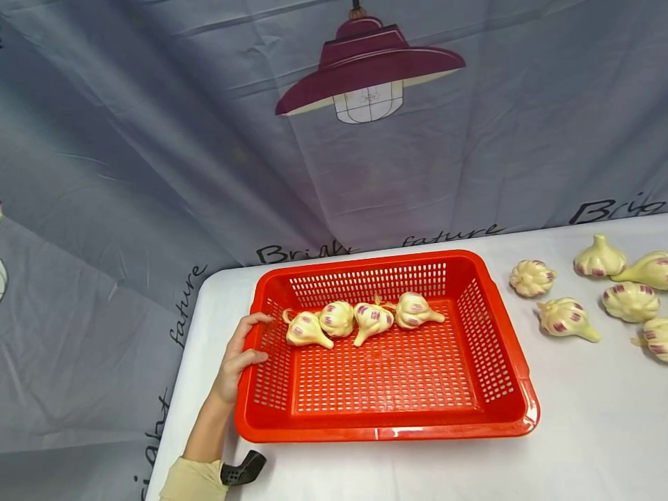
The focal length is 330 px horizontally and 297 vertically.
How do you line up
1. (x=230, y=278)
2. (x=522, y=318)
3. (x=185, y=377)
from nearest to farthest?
(x=522, y=318) → (x=185, y=377) → (x=230, y=278)

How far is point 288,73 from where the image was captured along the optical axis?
1.081 ft

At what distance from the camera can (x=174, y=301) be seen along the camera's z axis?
0.617 metres

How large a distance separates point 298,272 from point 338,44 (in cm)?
35.0

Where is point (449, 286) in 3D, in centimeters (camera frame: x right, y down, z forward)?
(18.7, 6.5, 53.7)

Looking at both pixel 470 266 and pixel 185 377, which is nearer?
pixel 470 266

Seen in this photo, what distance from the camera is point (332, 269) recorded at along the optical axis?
1.764 feet

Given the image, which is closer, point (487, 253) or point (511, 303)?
point (511, 303)

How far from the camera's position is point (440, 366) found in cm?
49.4

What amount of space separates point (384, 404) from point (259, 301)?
0.249 metres

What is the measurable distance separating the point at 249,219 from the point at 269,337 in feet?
0.716

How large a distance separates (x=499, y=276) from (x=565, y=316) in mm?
131

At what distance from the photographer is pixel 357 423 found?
386mm

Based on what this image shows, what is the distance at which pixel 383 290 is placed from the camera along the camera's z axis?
538 millimetres

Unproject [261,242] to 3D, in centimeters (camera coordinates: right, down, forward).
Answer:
(-13.8, -1.7, 62.4)

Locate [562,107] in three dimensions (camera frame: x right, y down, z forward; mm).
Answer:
(286, -198, 414)

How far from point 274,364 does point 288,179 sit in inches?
11.81

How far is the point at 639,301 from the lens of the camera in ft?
1.499

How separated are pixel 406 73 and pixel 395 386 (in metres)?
0.452

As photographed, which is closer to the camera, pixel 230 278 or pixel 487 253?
pixel 487 253

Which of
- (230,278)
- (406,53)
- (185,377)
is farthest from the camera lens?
(230,278)

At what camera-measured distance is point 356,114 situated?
381 mm

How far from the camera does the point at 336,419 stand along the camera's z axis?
394 mm
